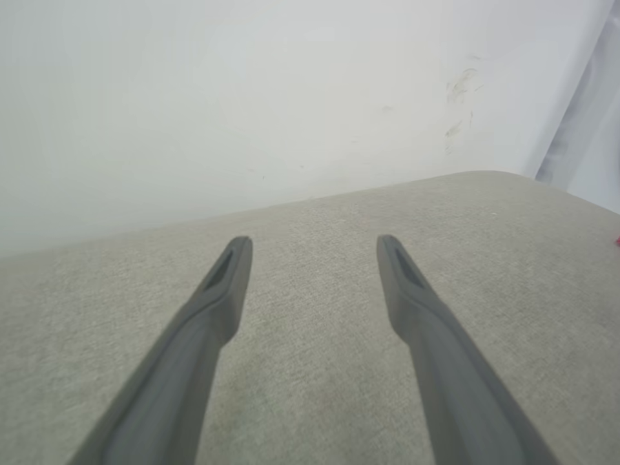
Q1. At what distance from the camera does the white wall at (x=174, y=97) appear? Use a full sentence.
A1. Along the camera's viewing axis, the white wall at (x=174, y=97) is 39.5 centimetres out.

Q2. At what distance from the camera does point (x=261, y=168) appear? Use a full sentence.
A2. Along the camera's viewing axis, point (x=261, y=168) is 50.2 centimetres out.

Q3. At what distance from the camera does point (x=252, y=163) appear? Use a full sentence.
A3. Along the camera's viewing axis, point (x=252, y=163) is 48.9 centimetres out.

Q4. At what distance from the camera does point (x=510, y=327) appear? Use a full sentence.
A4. Along the camera's viewing axis, point (x=510, y=327) is 20.5 centimetres out.

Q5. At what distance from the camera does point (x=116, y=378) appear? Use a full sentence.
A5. Along the camera's viewing axis, point (x=116, y=378) is 16.4 centimetres out.

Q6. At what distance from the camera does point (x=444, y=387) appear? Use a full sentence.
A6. Along the camera's viewing axis, point (x=444, y=387) is 6.0 centimetres out.

